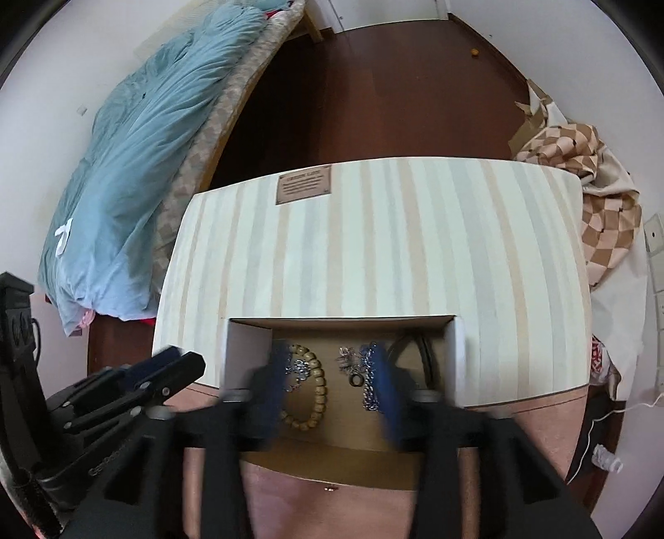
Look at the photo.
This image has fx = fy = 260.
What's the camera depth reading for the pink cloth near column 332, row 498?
189 mm.
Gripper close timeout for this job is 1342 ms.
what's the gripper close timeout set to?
1342 ms
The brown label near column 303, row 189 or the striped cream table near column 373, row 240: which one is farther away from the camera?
The brown label.
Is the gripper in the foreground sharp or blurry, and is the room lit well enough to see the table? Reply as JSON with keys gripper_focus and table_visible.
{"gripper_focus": "blurry", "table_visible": true}
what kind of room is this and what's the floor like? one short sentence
It looks like a bedroom with a dark reddish-brown floor.
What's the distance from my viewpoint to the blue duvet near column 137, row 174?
331 mm.
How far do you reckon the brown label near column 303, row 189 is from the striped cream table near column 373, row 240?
115 mm.
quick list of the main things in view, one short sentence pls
A bed with blue bedding, a striped table, an open box of jewelry, a checkered cloth and black gripper parts.
